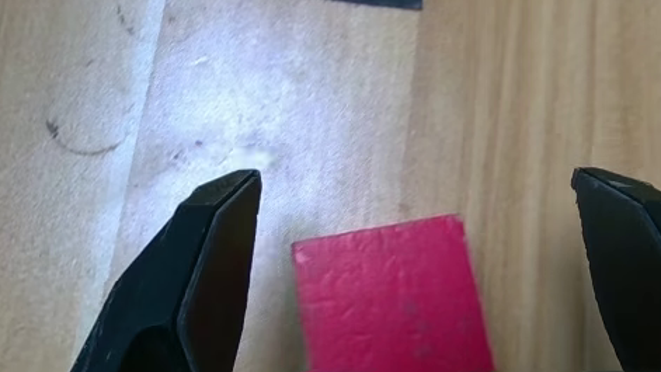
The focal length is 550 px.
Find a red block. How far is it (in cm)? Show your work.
Position in the image: (393, 303)
Endpoints: (304, 333), (481, 303)
Size in pixels = sqrt((481 - 304)^2 + (333 - 303)^2) = 180 px
Physical size: about 3.7 cm
Distance = focal length * physical size / size in pixels = 550 * 3.7 / 180 = 11.3 cm
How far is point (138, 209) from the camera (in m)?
0.156
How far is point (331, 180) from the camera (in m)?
0.161
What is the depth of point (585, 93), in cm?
17.1
